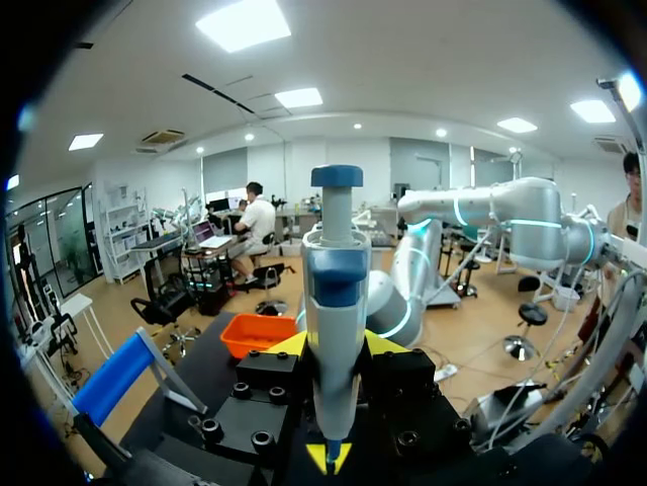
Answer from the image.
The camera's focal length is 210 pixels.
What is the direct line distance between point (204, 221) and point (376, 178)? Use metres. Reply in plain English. roughly 4.13 m
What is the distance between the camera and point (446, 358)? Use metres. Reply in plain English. 1.42 m, roughly.
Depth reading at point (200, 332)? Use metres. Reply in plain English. About 1.75 m from the camera.
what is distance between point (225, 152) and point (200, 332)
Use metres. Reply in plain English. My estimate is 5.25 m.
